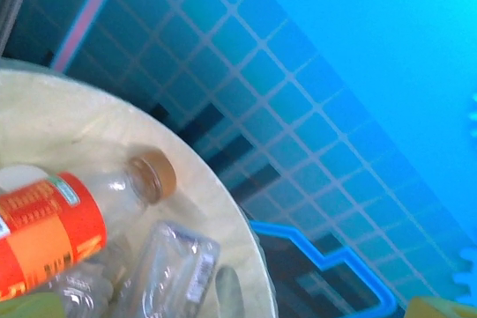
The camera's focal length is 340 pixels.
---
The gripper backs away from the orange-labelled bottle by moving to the right.
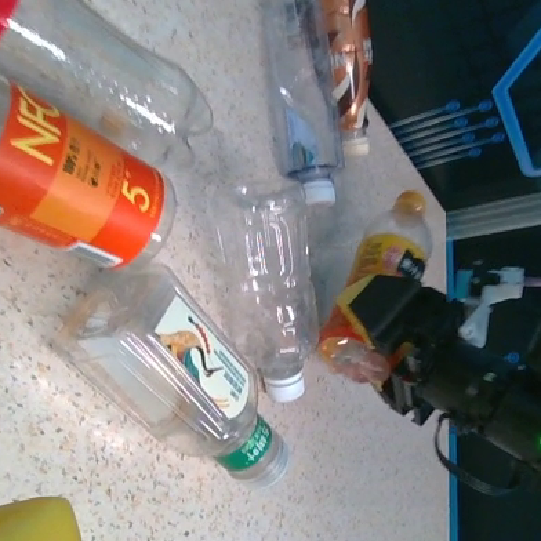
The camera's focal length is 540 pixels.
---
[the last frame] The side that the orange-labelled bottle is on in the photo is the right.
